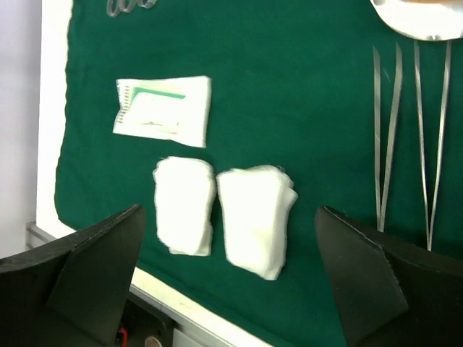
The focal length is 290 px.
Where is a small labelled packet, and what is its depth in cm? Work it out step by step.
Pixel: (163, 107)
Edge pixels: (160, 138), (164, 79)
Size in the image = sqrt((164 - 160)^2 + (138 - 79)^2) = 59 px
True size ≈ 5.7 cm
Depth = focal length * true size / size in the image = 290 * 5.7 / 59 = 28.0 cm
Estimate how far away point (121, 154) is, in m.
0.318
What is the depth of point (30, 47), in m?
0.482
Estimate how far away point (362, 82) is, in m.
0.165
